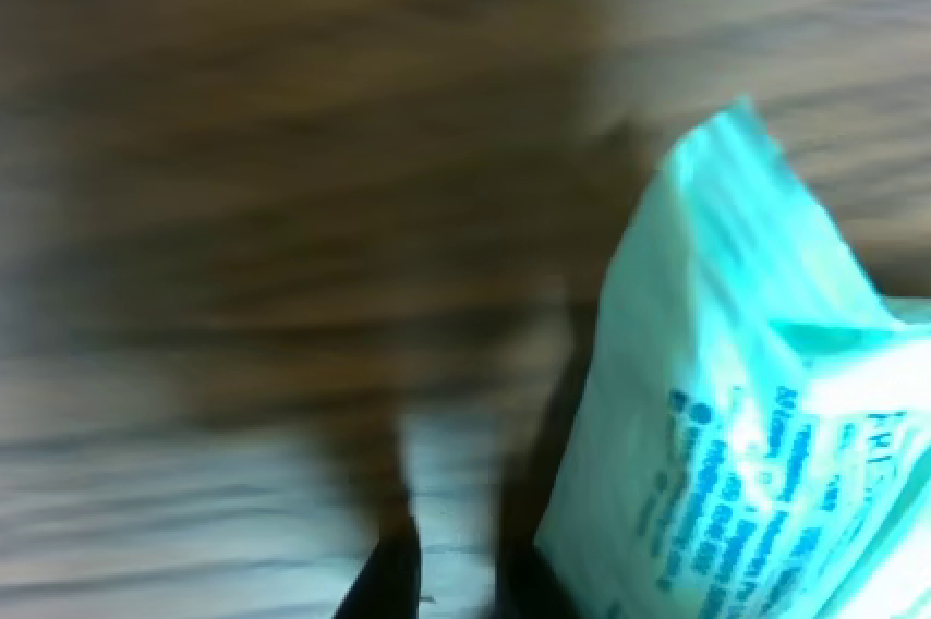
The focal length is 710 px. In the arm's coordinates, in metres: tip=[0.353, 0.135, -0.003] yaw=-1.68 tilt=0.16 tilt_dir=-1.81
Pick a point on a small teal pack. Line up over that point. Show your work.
Small teal pack: at (753, 489)
Spot straight below the gripper: (476, 552)
Error right in the picture ≈ 0.023 m
Error up in the picture ≈ 0.028 m
Picture right, in the arm's axes = (cos(yaw), sin(yaw)) = (cos(-1.68), sin(-1.68)) = (-0.109, -0.994)
Picture up, in the arm's axes = (-sin(yaw), cos(yaw)) = (0.994, -0.109)
Move = error right × picture right + error up × picture up = 0.023 × (-0.109, -0.994) + 0.028 × (0.994, -0.109) = (0.025, -0.026) m
Goal = tip + move = (0.353, 0.135) + (0.025, -0.026) = (0.378, 0.109) m
Distance to move = √(0.025² + (-0.026)²) = 0.036 m
Lined up to begin with (within 0.02 m)? 0.036 ≥ 0.02, so no
